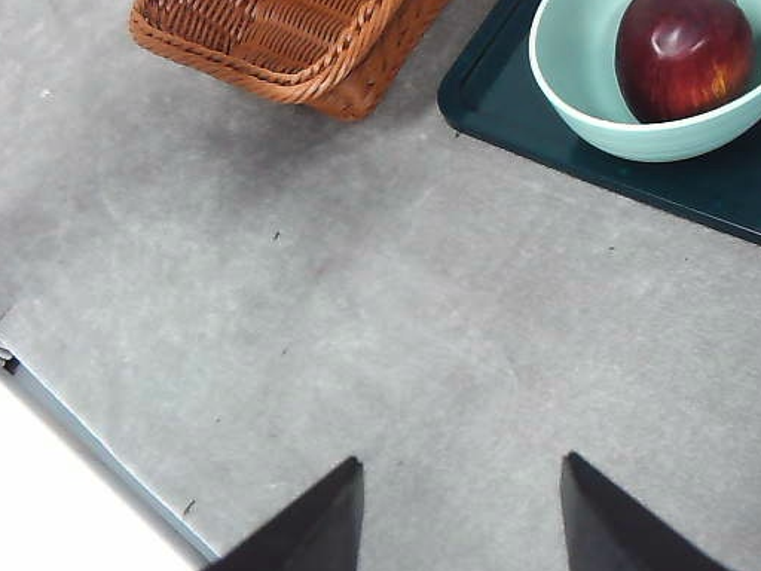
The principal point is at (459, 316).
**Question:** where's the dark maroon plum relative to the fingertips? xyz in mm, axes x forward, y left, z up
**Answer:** (162, -94, 144)

